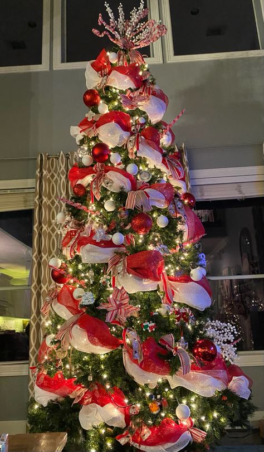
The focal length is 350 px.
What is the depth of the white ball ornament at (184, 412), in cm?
132.9
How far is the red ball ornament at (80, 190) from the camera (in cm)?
185.7
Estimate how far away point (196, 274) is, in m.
1.561
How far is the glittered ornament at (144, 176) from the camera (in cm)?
170.3
